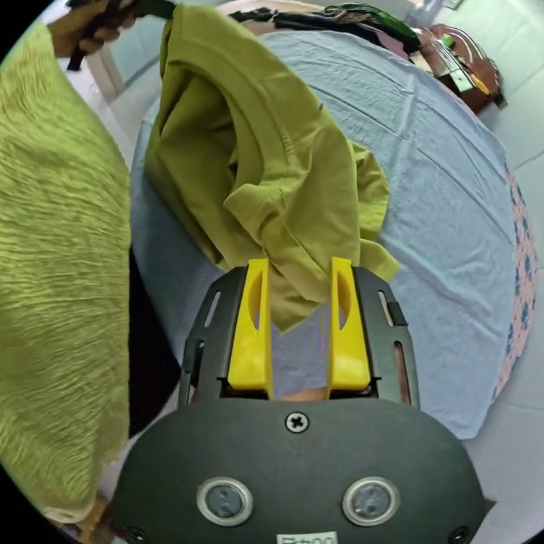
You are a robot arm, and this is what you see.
* **point (191, 286) depth (cm):** 26.5
* **point (430, 378) camera depth (cm):** 26.5
* **point (208, 419) distance from lens (cm):** 4.8
* **point (461, 360) camera depth (cm):** 27.3
* **d(point (461, 360), point (191, 286)) (cm):** 52.2
* **farther from viewpoint point (154, 230) vs point (338, 99):** point (338, 99)
